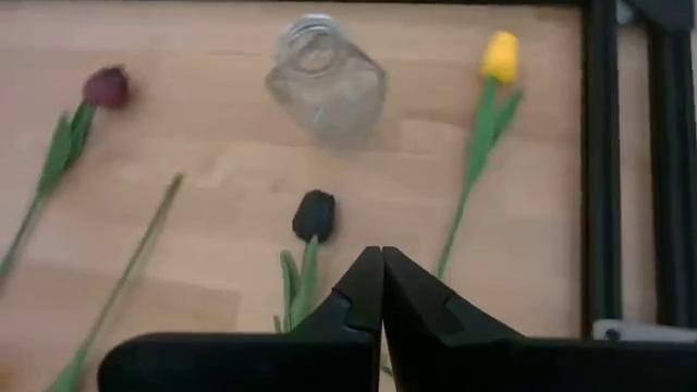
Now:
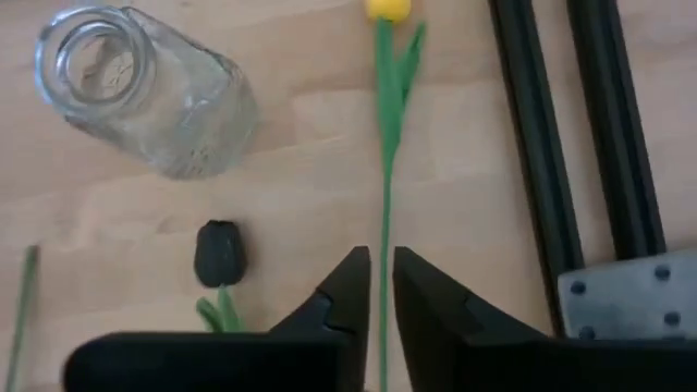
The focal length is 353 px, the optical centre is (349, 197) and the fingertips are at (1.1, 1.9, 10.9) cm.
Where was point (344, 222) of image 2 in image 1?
[418, 223]
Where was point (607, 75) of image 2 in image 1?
[674, 168]
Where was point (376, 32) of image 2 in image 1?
[483, 86]
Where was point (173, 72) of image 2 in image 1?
[347, 72]
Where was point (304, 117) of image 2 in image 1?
[409, 135]
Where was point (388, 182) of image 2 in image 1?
[462, 203]
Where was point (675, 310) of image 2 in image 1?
out of view
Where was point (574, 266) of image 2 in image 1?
[613, 314]
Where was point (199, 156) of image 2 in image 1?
[339, 128]
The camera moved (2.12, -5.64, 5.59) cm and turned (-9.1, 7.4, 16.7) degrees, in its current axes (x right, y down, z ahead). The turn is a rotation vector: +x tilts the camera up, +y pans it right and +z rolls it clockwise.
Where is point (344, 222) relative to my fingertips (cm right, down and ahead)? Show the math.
Match in image 1: (418, 223)
Lens distortion: small
Without the rotation = (418, 223) rotated by (9.1, -7.4, -16.7) degrees = (369, 153)
Disparity in y = 153 - 222 = -69 px
Pixels from centre = 153 - 197 = -44 px
Depth = (focal length * move down - pixels from centre * move ahead) / disparity = (353 * (-5.64) - (-44) * 5.59) / (-69) = (-1990.92 - (-245.96)) / (-69) = -1744.96 / (-69) = 25.3 cm
Right of the camera = (x - centre x) * depth / focal length = (344 - 349) * 25.3 / 353 = -0.4 cm
Down from the camera = (y - centre y) * depth / focal length = (222 - 197) * 25.3 / 353 = 1.8 cm
From the fingertips = (right, down, depth) - fingertips = (-0.4, 1.8, 25.3) - (1.1, 1.9, 10.9) = (-1.5, -0.1, 14.4) cm
Between the fingers? no
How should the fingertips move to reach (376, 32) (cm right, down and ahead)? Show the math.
Match in image 1: (483, 86)
Lens distortion: small
Without the rotation = (483, 86) rotated by (9.1, -7.4, -16.7) degrees = (395, -3)
Disparity in y = -3 - 32 = -35 px
Pixels from centre = -3 - 197 = -200 px
Depth = (focal length * move down - pixels from centre * move ahead) / disparity = (353 * (-5.64) - (-200) * 5.59) / (-35) = (-1990.92 - (-1118)) / (-35) = -872.92 / (-35) = 24.9 cm
Right of the camera ≈ 1.9 cm
Down from the camera ≈ -11.8 cm
From the fingertips = (right, down, depth) - fingertips = (1.9, -11.8, 24.9) - (1.1, 1.9, 10.9) = (0.8, -13.7, 14.0) cm
Between the fingers? no
